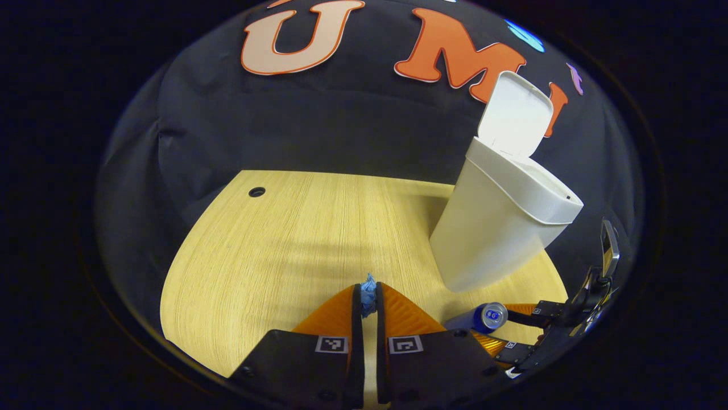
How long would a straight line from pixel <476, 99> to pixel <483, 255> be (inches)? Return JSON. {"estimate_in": 16.5}
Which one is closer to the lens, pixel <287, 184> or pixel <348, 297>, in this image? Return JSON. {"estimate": "pixel <348, 297>"}
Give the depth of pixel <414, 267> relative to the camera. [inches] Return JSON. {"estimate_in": 12.0}
